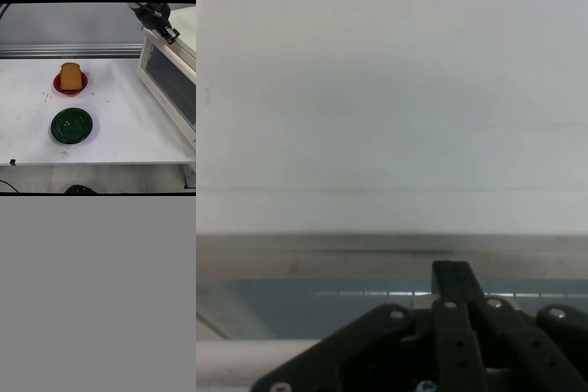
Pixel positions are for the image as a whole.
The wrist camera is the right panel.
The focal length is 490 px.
- Can you estimate how far the surface at (265,56) is from the pale handle bar near (216,359)?
- roughly 0.154m
- Distance of the surface at (573,14) relative to the surface at (425,115)?
- roughly 0.105m
- How much larger is the depth of the surface at (510,163) than that of the pale handle bar near (216,359)?
- roughly 0.032m
- Estimate the distance between the camera and the surface at (541,20).
- roughly 0.274m
- Find the real distance, not the image one, between the surface at (510,163) and the surface at (354,36).
- roughly 0.110m
- Depth estimate for the surface at (523,59), please.
- roughly 0.262m
